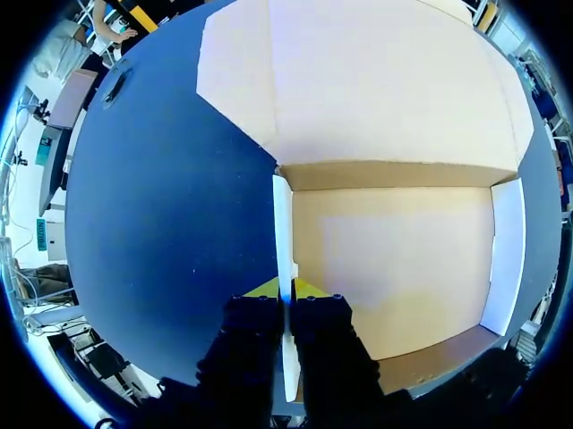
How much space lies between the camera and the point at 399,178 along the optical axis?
93 millimetres

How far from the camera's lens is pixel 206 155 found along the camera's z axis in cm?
13.4

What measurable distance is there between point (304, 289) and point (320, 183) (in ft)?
0.19

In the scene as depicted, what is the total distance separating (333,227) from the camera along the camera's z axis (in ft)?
0.38

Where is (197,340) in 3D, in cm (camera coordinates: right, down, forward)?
(-8.0, 11.6, 12.3)

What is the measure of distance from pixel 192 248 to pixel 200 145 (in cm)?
8.3

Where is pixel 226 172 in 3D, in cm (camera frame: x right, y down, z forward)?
(-4.4, -2.7, 13.0)

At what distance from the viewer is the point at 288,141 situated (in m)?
0.07

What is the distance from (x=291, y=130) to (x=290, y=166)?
0.051 ft

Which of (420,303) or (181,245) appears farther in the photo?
(181,245)

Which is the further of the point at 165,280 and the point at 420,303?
the point at 165,280

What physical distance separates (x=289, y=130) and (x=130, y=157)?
0.651 ft

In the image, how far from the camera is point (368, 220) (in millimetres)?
112

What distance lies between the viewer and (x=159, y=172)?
0.14 m

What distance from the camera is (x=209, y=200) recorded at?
130 mm

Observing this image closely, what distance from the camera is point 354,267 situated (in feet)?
0.37

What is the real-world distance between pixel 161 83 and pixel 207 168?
0.17 metres

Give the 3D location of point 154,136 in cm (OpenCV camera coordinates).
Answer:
(-13.7, -7.6, 14.8)

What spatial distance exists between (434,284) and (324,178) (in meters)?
0.12

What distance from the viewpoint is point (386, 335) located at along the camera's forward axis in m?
0.11

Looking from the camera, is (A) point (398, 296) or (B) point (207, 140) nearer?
(A) point (398, 296)
